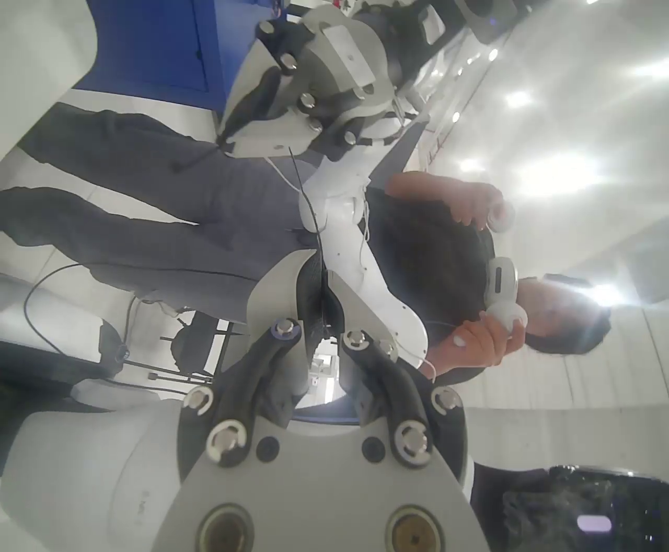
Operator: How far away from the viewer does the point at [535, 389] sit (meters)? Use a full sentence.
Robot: Measured from the camera, the point at [535, 389] is 2.557 m away.
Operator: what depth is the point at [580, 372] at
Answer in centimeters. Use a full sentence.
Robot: In this image, the depth of the point at [580, 372] is roughly 237.2 cm.
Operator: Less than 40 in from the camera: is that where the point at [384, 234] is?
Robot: Yes
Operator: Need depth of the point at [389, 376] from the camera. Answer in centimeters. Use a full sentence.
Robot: The point at [389, 376] sits 7.4 cm from the camera.
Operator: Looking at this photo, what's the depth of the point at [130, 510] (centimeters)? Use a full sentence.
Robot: The estimated depth of the point at [130, 510] from the camera is 25.1 cm.
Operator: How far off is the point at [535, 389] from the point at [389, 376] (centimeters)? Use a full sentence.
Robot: The 3D distance between the point at [389, 376] and the point at [535, 389] comes to 361.7 cm.
